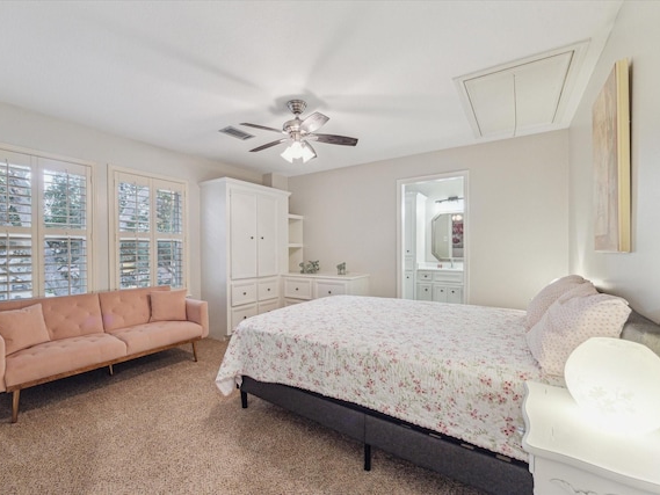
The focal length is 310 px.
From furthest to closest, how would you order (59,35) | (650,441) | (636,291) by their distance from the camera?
1. (59,35)
2. (636,291)
3. (650,441)

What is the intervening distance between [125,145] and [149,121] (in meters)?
0.72

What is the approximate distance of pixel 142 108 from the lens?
2.83 m

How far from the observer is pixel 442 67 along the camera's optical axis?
2270 millimetres

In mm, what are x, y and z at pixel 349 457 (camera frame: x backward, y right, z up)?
(-1871, 115, -1256)

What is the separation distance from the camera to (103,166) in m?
3.39

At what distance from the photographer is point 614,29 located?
183cm

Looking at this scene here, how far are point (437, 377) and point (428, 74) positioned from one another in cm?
209

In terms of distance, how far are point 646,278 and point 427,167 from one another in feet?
10.2

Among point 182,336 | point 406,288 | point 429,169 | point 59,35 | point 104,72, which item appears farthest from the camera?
point 406,288

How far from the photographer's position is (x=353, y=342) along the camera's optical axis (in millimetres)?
1894

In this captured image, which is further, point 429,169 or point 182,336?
point 429,169

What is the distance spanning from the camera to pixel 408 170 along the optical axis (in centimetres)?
438

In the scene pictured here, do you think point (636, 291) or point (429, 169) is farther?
point (429, 169)

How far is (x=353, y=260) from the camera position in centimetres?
488

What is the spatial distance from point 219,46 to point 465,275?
351 cm

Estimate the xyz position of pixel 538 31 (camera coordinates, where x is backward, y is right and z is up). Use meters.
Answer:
(-1.91, 1.24, 1.29)

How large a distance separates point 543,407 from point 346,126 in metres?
2.95

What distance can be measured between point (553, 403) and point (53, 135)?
171 inches

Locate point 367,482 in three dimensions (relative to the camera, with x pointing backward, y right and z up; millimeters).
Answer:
(-1666, 195, -1251)

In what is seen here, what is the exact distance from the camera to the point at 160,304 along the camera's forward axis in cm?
343

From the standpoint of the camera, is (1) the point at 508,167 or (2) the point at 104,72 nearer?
(2) the point at 104,72

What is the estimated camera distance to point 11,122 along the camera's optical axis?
2.75 meters
